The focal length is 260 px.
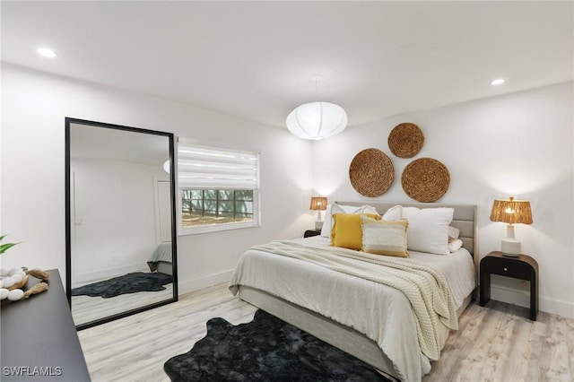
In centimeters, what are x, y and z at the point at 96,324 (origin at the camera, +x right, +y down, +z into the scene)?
(-190, 133, 264)

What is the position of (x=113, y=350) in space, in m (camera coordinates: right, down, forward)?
(-1.46, 1.34, 2.22)

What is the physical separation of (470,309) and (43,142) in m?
4.66

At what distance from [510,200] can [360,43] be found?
2.39m

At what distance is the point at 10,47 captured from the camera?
2.03 meters

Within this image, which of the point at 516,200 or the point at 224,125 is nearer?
the point at 516,200

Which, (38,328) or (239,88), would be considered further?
(239,88)

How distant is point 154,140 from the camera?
3150 mm

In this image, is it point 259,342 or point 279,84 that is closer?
point 259,342

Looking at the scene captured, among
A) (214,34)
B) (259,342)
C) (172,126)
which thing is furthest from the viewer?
(172,126)

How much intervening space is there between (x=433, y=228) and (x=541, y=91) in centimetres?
186

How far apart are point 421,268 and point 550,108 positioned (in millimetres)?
2352

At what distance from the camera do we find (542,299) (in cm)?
288

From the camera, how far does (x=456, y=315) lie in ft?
8.07

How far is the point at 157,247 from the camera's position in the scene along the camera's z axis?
312cm

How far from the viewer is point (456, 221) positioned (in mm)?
3346

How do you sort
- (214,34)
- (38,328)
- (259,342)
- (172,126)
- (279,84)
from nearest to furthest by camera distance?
(38,328), (214,34), (259,342), (279,84), (172,126)

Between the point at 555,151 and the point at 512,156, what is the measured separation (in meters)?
0.35

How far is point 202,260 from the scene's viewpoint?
3604 millimetres

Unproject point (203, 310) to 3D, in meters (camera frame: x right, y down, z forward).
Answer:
(-0.93, 1.33, 2.95)

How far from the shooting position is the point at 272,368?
6.40 ft

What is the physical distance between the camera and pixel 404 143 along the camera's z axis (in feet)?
12.6

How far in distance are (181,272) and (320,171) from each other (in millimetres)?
2891
